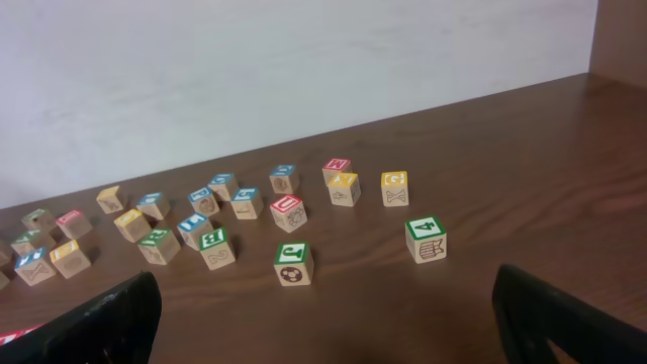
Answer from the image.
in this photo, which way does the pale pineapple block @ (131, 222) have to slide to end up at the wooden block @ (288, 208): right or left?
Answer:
right
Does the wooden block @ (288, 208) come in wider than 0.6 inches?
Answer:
yes
